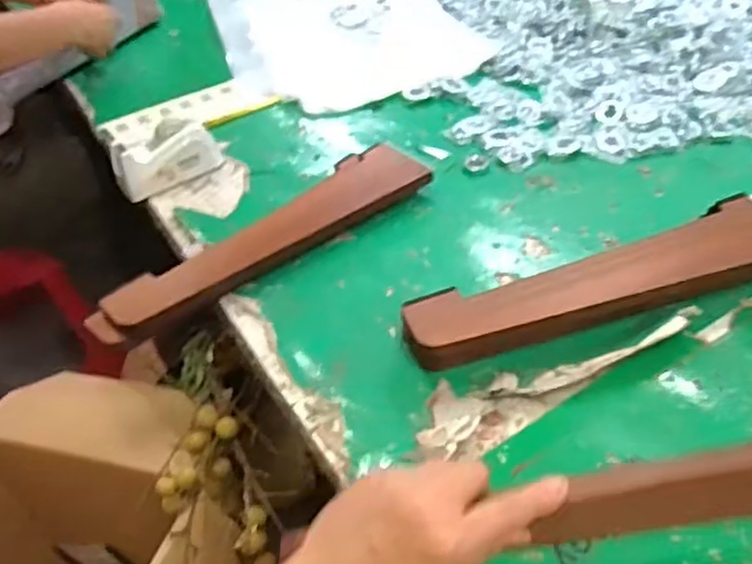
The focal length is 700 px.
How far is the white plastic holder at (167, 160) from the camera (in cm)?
80.6
